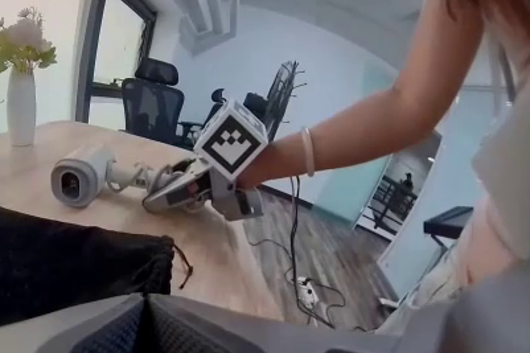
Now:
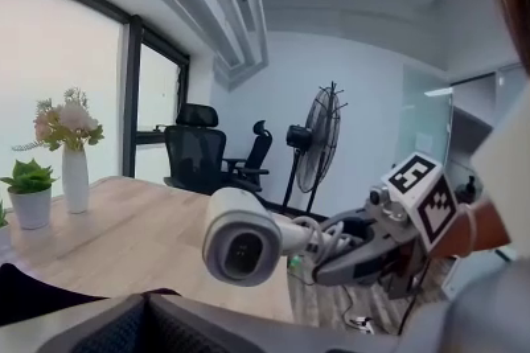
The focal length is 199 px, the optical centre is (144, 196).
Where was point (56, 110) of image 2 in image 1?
[7, 30]
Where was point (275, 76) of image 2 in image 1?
[241, 48]
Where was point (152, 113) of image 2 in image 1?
[112, 67]
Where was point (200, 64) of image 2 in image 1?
[166, 22]
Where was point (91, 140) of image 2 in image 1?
[42, 64]
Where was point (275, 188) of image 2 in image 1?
hidden
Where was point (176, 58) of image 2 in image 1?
[143, 13]
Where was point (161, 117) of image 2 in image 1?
[121, 70]
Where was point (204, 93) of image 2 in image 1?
[167, 52]
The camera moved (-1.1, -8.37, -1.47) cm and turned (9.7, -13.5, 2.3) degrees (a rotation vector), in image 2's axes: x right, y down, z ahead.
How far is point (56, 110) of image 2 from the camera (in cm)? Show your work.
In image 1: (7, 30)
Lens distortion: too large to triangulate
Estimated depth ~ 43.8 cm
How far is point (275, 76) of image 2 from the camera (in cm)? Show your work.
In image 1: (241, 48)
Lens distortion: too large to triangulate
Estimated depth ~ 216.7 cm
